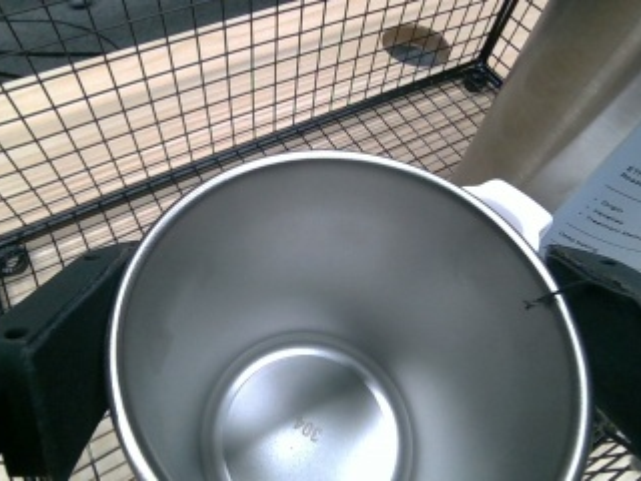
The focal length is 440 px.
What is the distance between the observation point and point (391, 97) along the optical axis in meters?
0.274

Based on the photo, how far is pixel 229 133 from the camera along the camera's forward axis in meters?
0.253

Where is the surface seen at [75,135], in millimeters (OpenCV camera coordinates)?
(-141, -60, 242)

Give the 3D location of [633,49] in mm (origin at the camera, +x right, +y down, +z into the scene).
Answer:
(72, -44, 103)

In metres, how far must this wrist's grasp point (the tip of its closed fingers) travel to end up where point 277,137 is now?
0.153

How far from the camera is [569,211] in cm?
13.5

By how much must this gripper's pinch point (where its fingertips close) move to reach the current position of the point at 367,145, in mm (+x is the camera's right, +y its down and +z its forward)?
(23, -63, 143)

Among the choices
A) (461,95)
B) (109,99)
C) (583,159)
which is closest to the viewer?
(583,159)

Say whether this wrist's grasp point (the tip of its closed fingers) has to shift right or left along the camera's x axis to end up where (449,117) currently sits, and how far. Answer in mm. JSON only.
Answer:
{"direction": "right", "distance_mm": 76}

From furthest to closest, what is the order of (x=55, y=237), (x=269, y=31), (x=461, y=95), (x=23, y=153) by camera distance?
(x=269, y=31)
(x=461, y=95)
(x=23, y=153)
(x=55, y=237)

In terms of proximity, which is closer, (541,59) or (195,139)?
(541,59)

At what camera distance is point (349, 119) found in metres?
0.266

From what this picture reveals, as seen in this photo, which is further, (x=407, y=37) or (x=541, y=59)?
(x=407, y=37)

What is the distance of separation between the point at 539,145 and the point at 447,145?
130 mm

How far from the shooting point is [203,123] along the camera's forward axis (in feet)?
0.841

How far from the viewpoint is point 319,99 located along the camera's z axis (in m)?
0.277

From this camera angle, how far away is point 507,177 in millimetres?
150

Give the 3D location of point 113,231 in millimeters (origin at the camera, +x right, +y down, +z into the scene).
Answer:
(-104, -5, 214)

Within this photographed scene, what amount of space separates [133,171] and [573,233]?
196 millimetres

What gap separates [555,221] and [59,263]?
20.9cm

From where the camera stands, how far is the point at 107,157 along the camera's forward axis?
237 millimetres

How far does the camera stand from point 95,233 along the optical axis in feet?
0.695

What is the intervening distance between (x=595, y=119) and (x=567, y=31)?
2.5 cm

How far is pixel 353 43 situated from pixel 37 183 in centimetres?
22.4

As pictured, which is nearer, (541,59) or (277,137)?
(541,59)

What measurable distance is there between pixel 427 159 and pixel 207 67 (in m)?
0.155
